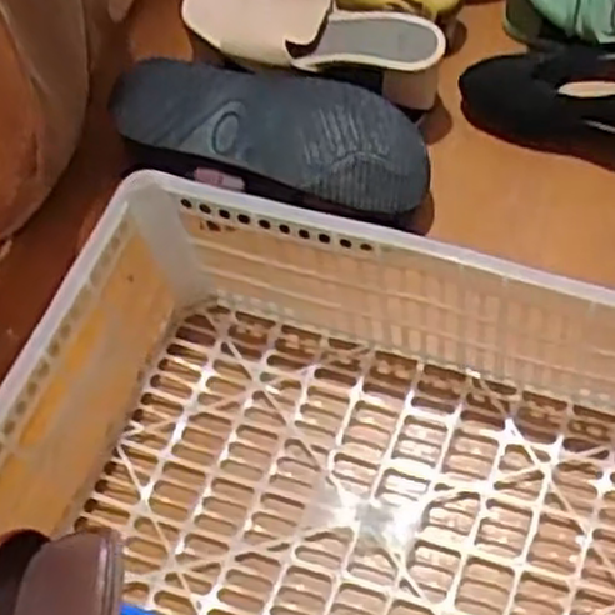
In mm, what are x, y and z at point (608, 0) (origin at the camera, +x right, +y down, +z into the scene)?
(265, -268, 849)

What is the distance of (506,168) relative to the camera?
84.8 cm

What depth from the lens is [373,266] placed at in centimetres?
68.7

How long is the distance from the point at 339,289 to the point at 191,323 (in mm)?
142

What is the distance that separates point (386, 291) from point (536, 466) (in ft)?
0.564

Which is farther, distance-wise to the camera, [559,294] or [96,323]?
[96,323]

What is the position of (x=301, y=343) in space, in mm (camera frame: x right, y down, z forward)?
(-3, 29, 774)

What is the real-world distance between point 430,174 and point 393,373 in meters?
0.190

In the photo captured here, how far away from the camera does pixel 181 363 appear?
0.781 m

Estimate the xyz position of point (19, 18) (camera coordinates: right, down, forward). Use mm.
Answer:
(-194, -195, 728)

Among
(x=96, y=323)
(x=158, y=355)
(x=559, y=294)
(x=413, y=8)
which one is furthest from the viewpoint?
(x=413, y=8)

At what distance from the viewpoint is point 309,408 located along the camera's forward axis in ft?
2.443

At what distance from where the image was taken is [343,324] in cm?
76.2

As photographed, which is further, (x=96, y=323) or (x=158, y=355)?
(x=158, y=355)

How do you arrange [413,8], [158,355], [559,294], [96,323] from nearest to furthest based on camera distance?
[559,294]
[96,323]
[158,355]
[413,8]

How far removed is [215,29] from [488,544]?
0.500 meters

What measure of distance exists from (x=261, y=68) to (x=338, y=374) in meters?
0.284

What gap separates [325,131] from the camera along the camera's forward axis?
813 mm

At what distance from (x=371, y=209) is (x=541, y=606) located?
35.5cm

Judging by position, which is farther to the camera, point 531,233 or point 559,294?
point 531,233

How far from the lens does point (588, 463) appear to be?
681 millimetres

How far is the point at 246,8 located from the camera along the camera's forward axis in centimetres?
87.2

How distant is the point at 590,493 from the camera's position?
2.198 feet
